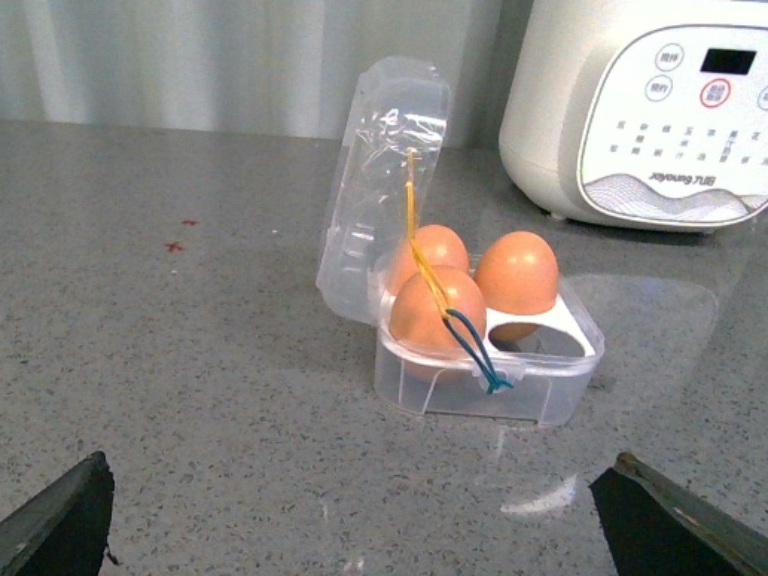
Q1. In the end effector's frame, what displacement reaches the open-lidded box located at (402,98)?
[A] left by 1.2 inches, down by 1.5 inches, forward by 6.9 inches
[B] right by 1.2 inches, down by 1.5 inches, forward by 6.9 inches
[C] left by 1.2 inches, up by 1.5 inches, forward by 6.9 inches
[D] right by 1.2 inches, up by 1.5 inches, forward by 6.9 inches
A1. [D]

Q2. what's the side-to-side gap from the fingers to the egg located at (442,247)
[A] right by 2.4 inches
[B] left by 2.4 inches
A2. [A]

Q3. From the tips of the fingers, how far forward along the approach axis is the egg located at (442,247)?
[A] 3.6 inches
[B] 7.8 inches
[C] 17.1 inches
A3. [B]

